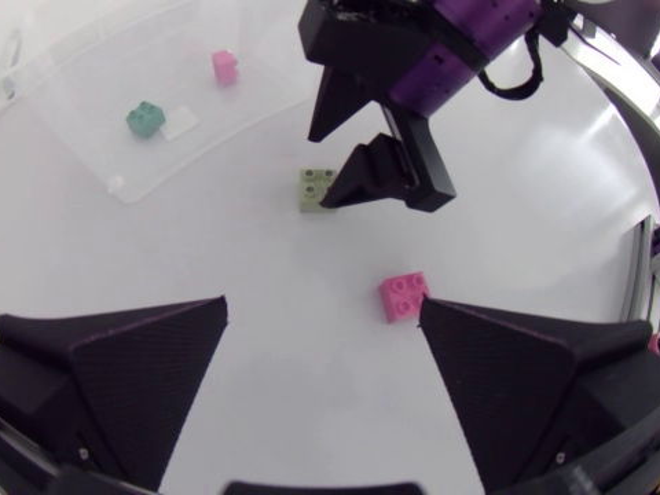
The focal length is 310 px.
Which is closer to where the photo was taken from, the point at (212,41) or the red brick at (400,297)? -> The red brick at (400,297)
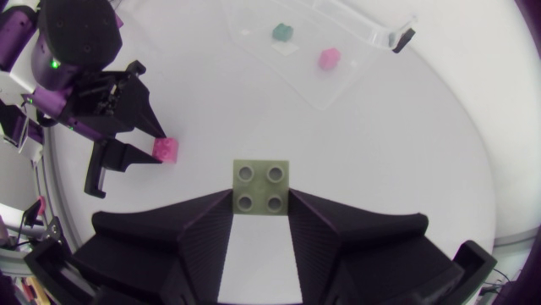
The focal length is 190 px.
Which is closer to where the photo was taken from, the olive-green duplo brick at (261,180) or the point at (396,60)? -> The olive-green duplo brick at (261,180)
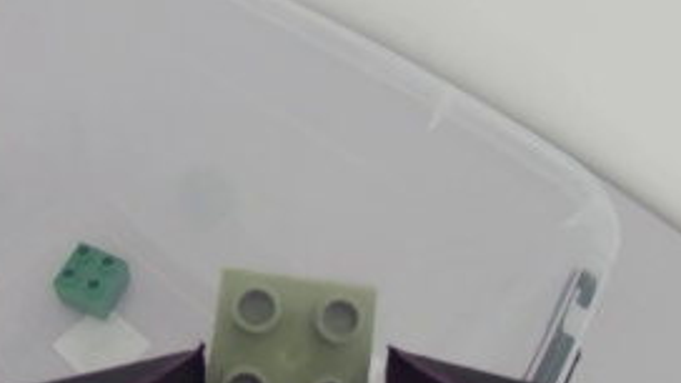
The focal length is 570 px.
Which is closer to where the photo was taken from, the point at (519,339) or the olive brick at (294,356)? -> The olive brick at (294,356)
